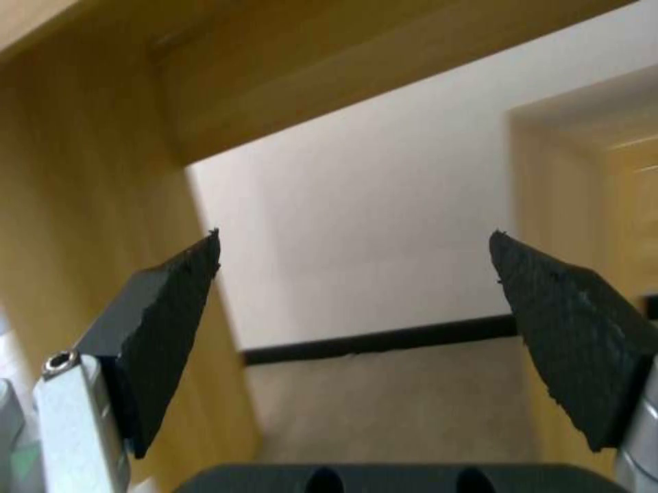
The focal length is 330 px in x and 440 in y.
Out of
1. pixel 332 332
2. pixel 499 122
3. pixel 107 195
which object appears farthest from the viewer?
pixel 332 332

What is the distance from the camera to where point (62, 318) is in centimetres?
46.8

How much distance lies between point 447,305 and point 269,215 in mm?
599

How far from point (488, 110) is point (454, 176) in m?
0.146

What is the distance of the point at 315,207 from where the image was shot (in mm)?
1035

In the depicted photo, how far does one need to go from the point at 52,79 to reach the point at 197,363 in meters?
0.440

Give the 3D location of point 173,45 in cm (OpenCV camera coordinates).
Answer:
(-30.9, -29.7, 65.1)

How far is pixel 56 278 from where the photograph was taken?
0.468 meters

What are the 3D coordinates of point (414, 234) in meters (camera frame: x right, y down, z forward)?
(0.247, -0.025, 0.972)

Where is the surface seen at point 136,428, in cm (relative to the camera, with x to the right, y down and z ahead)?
(-4.5, 3.2, 7.7)

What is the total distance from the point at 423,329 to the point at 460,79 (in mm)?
553

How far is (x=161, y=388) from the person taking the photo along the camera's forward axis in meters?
0.087

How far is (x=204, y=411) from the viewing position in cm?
69.7

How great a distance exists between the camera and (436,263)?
38.52 inches

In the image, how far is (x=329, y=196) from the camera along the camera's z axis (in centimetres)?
101.2

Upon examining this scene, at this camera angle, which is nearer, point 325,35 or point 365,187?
point 325,35

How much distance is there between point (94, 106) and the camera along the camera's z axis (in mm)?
535

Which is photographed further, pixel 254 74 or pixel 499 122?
pixel 499 122

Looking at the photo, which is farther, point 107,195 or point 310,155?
point 310,155

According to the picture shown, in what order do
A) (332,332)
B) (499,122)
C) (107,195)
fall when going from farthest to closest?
(332,332) → (499,122) → (107,195)

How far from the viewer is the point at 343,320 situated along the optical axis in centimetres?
111.9

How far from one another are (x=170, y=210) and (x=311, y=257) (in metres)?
0.501

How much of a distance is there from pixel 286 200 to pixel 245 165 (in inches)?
6.28
